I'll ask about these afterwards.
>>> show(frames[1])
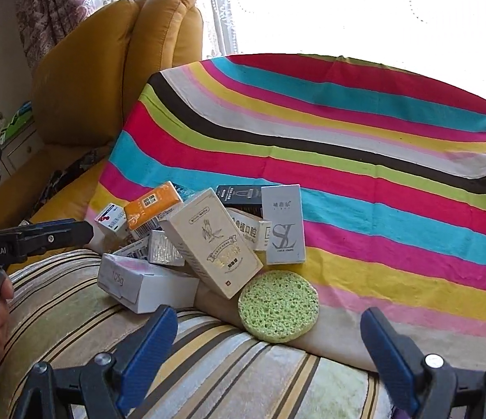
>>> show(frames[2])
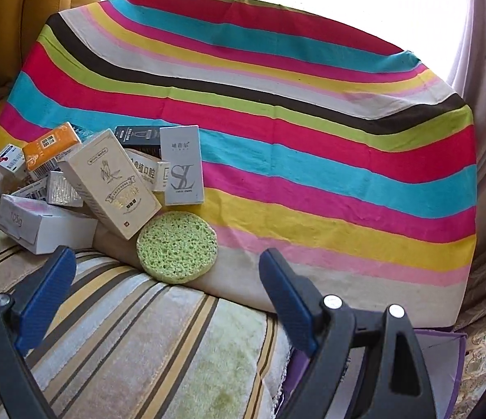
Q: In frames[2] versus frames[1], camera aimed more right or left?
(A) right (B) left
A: (A)
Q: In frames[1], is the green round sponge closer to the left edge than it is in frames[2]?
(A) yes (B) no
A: (B)
